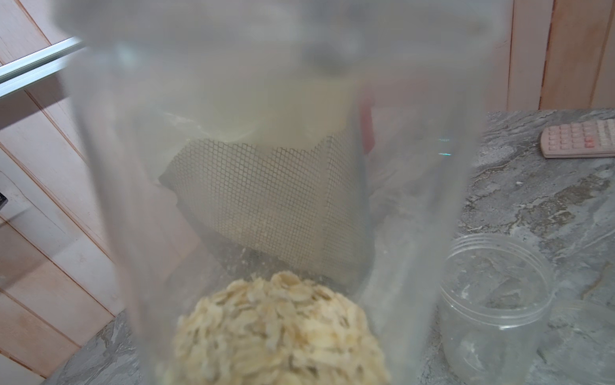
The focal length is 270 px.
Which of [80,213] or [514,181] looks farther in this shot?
[80,213]

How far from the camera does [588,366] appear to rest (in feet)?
0.756

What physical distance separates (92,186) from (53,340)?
0.901 feet

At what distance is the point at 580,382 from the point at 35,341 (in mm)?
731

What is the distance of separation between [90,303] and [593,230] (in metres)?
0.762

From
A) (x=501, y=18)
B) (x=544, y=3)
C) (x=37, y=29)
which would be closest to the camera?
(x=37, y=29)

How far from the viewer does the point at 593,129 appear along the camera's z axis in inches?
16.51

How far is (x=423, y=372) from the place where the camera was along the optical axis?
0.841 feet

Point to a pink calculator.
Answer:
(604, 135)

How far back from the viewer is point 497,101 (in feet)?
1.971

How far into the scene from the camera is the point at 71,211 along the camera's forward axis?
1.425 feet

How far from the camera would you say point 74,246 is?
441 millimetres

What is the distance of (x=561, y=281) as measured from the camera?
0.288m

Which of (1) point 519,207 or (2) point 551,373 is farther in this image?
(1) point 519,207

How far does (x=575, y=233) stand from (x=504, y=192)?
0.091m

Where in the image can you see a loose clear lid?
[599,342]

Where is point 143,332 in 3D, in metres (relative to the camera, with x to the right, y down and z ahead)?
(-0.238, 0.190, 0.353)

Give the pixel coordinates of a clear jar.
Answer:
[279, 170]

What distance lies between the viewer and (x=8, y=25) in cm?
36.3

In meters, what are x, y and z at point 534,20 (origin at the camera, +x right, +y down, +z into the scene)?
(0.385, -0.273, 0.512)
